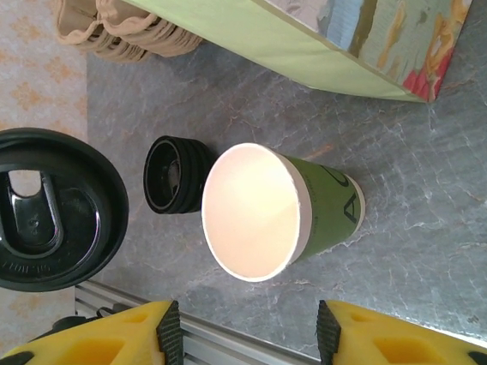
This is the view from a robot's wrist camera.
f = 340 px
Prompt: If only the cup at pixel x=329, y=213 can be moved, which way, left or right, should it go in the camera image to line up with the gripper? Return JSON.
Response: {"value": "left"}

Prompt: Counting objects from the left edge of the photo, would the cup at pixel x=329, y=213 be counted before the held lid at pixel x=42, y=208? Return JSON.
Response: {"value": "no"}

